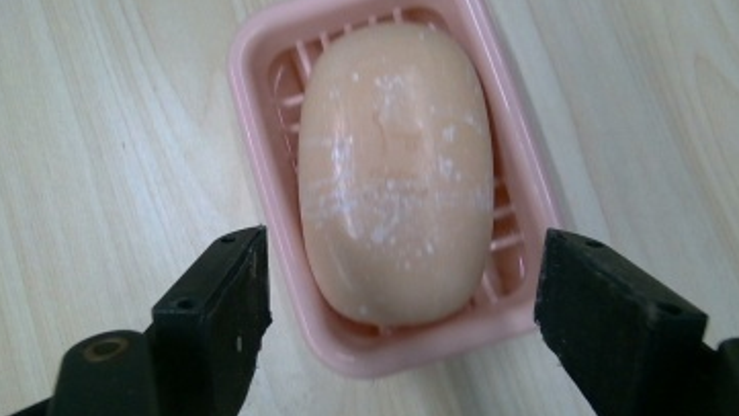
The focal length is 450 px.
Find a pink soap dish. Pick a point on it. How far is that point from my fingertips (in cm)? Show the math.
Where the fingertips would meet: at (394, 249), depth ~ 11.2 cm
Pink soap dish: at (283, 37), depth ~ 14.2 cm
Forward = object depth - fingertip depth = 14.2 - 11.2 = 3.0 cm
Right of the fingertips ~ -3.3 cm
Down from the fingertips ~ -6.6 cm
Distance = sqrt(forward**2 + right**2 + down**2) = sqrt(3.0**2 + (-3.3)**2 + (-6.6)**2) = 8.0 cm
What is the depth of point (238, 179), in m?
0.17
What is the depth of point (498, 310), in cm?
13.4
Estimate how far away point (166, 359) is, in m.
0.07
